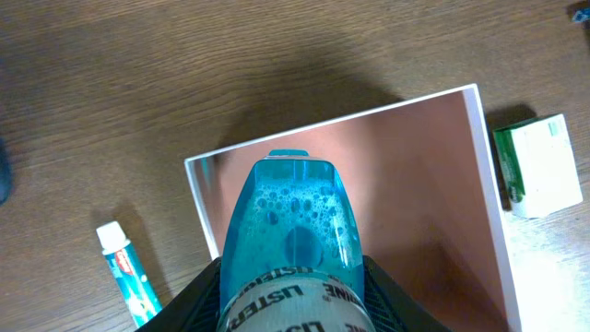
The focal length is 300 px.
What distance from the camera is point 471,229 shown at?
0.237m

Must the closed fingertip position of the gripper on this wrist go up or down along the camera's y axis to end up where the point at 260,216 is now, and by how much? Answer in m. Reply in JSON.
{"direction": "up", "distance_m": 0.021}

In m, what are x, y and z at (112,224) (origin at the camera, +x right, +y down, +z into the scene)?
(-0.158, 0.050, 0.256)

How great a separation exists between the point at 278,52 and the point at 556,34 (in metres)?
0.271

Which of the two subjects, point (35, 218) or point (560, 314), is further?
point (560, 314)

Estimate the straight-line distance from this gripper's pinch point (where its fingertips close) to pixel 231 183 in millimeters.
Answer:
192

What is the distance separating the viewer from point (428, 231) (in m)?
0.294

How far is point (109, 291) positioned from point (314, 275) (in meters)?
0.285

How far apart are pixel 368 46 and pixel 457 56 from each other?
88mm

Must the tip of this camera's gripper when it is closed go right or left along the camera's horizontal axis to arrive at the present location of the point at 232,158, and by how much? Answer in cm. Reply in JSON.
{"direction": "left", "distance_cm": 5.7}

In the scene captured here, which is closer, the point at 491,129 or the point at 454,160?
the point at 454,160

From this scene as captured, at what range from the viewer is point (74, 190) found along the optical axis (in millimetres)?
265

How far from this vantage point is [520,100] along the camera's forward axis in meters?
0.292

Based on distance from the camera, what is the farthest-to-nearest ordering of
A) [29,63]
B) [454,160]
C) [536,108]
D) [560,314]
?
[560,314] > [536,108] > [29,63] > [454,160]

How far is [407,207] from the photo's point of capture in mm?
291

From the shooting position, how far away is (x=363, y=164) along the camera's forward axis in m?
0.285

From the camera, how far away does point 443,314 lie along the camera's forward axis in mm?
257

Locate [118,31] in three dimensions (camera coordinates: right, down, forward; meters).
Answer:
(-0.155, -0.117, 0.258)

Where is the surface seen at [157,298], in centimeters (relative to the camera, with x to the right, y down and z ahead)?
(-12.7, 12.1, 27.1)

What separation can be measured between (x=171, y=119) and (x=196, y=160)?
0.311ft

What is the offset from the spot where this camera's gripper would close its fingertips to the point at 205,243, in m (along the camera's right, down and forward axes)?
(-0.083, 0.037, 0.182)

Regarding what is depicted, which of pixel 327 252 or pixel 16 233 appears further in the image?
pixel 16 233

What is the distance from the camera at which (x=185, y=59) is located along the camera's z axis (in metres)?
0.264

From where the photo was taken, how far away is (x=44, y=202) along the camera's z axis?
26.4 centimetres

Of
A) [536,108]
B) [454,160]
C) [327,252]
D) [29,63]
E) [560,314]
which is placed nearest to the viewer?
[327,252]
